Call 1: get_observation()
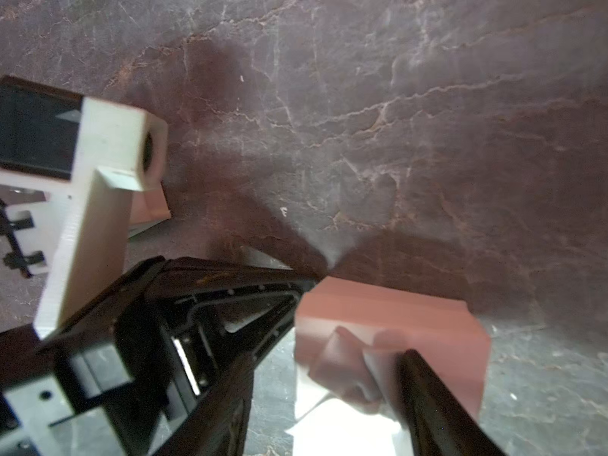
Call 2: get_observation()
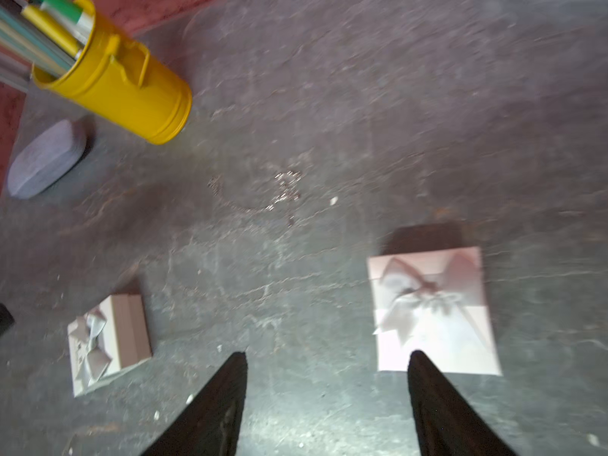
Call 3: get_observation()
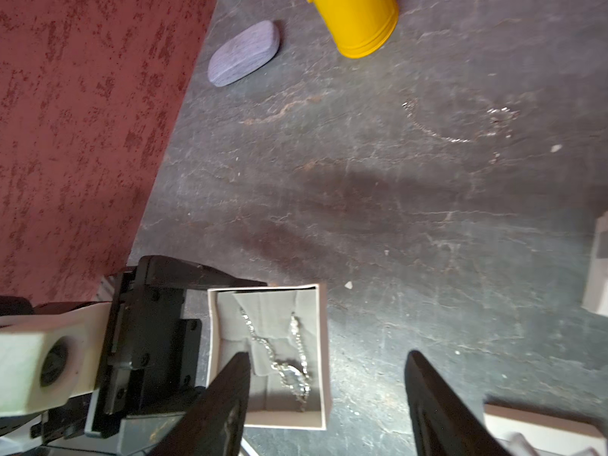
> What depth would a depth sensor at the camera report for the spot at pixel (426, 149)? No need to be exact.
About 283 mm.
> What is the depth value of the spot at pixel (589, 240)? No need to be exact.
About 199 mm.
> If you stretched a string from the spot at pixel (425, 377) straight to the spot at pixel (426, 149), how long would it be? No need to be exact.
About 263 mm.
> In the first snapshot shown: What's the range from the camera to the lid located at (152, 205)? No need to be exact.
About 186 mm.
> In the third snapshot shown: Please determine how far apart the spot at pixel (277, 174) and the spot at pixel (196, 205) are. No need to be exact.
About 195 mm.
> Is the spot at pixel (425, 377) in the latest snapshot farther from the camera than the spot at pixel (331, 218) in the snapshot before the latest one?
No.
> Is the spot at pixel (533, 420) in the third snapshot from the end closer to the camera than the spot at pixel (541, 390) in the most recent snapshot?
Yes.
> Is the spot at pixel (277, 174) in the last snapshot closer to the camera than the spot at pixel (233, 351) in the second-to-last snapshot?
No.
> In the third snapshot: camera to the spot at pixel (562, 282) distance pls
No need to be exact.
About 204 mm.
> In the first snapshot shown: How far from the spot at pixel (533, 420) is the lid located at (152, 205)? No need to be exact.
About 245 mm.
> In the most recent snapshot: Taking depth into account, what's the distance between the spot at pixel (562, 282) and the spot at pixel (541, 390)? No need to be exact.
About 88 mm.
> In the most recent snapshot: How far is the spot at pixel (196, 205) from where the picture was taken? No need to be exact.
About 503 mm.
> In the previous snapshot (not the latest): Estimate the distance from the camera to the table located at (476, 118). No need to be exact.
About 205 mm.
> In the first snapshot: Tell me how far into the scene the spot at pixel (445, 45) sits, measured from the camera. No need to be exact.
About 111 mm.
